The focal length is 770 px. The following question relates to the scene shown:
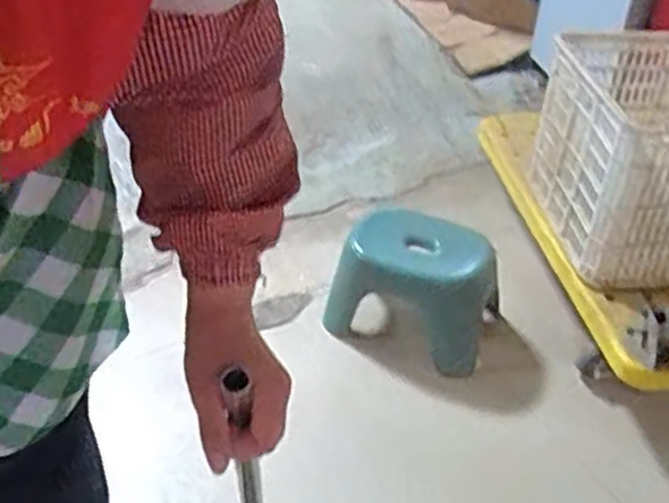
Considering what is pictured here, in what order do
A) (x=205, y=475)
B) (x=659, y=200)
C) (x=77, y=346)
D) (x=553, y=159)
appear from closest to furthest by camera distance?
(x=77, y=346)
(x=205, y=475)
(x=659, y=200)
(x=553, y=159)

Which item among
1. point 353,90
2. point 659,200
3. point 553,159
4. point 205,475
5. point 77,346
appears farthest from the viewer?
point 353,90

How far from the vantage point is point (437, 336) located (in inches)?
59.04

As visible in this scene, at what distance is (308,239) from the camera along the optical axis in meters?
1.660

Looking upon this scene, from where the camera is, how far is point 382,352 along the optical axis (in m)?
1.509

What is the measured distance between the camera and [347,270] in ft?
5.298

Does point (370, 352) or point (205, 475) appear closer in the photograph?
point (205, 475)

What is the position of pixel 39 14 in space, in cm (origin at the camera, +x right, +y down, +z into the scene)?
(-10.8, -8.7, 28.2)

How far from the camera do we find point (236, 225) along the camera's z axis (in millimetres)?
513

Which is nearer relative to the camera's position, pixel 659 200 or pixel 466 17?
pixel 659 200

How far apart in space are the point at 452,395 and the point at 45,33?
1.230 metres

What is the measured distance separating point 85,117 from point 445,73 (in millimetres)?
2222

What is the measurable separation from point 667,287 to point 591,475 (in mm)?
360

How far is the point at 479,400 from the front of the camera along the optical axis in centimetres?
142.8

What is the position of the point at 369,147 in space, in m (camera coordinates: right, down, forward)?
(0.094, -0.284, 2.091)

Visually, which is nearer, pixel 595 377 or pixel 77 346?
pixel 77 346

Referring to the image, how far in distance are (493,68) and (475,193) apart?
0.574 m

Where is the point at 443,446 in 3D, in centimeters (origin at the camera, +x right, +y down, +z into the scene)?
(19.3, 34.3, 134.6)

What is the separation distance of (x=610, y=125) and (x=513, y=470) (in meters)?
0.606

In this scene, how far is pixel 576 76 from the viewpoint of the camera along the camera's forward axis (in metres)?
1.370

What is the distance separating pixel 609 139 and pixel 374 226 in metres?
0.473

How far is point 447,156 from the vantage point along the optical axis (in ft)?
6.936

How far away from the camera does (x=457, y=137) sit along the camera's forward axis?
219.9 centimetres
